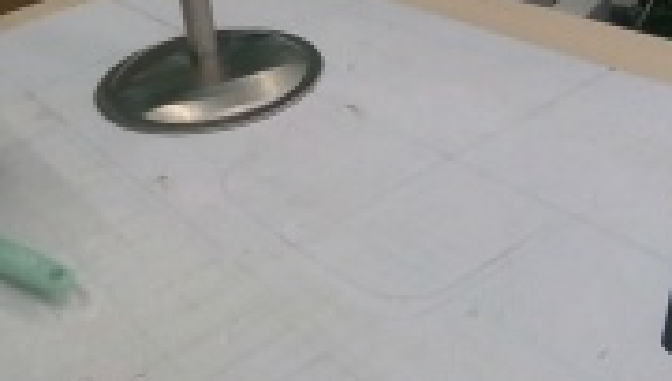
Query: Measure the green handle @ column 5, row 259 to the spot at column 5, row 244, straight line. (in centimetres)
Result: 1.1 cm
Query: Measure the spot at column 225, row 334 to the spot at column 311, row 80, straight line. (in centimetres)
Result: 22.2 cm
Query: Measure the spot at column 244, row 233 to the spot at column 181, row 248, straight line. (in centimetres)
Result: 3.0 cm
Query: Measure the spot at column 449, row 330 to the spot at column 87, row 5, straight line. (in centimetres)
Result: 48.2 cm
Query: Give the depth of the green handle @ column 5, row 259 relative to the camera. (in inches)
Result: 14.0 in
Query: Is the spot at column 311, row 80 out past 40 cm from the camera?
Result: yes
